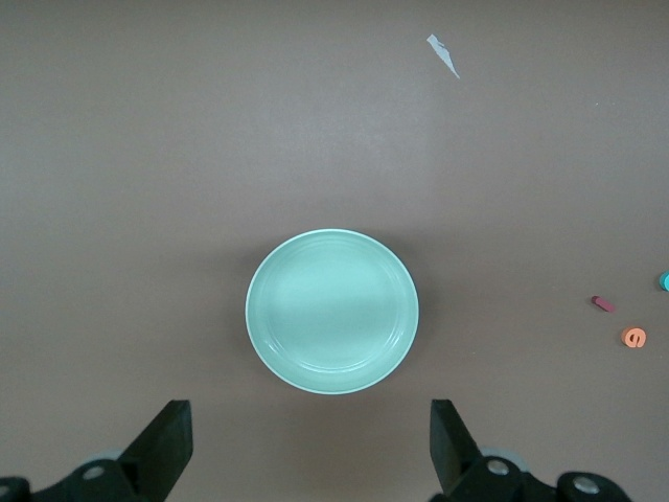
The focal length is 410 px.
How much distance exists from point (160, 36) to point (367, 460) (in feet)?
1.84

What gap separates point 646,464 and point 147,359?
0.66 m

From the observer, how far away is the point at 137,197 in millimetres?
463

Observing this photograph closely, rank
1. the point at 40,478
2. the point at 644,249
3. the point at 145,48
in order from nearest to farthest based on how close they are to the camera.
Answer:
the point at 145,48, the point at 644,249, the point at 40,478

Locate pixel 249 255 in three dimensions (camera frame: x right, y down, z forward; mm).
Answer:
(-104, 0, 477)

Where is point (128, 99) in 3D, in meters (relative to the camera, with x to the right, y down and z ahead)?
(-0.232, -0.172, 0.445)

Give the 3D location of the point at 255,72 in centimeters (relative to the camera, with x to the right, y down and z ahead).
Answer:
(-9.0, -20.0, 44.1)

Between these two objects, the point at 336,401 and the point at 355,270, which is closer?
the point at 355,270

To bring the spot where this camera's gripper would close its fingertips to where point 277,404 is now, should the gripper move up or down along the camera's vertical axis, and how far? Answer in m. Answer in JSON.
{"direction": "down", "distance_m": 0.125}

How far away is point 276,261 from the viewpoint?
462 mm

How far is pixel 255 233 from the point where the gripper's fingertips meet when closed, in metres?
0.33

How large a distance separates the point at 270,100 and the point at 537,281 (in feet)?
1.24

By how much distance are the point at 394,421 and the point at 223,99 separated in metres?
0.44

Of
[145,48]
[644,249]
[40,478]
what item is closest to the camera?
[145,48]

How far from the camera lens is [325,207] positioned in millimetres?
468

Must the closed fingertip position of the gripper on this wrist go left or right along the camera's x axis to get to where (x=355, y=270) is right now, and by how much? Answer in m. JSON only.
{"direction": "right", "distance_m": 0.032}

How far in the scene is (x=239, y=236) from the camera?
1.550 feet

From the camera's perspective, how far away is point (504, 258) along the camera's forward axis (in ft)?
1.57

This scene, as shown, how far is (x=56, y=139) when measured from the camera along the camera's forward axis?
452mm

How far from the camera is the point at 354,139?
0.46 meters

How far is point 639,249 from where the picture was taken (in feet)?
1.57

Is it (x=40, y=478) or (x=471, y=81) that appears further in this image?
(x=40, y=478)

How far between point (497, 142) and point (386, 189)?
0.444 ft

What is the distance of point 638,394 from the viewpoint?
0.51m

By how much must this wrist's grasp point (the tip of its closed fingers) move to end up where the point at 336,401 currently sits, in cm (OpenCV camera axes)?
(0.8, 12.1, 34.4)

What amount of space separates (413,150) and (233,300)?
0.27 meters

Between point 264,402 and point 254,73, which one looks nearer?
point 254,73
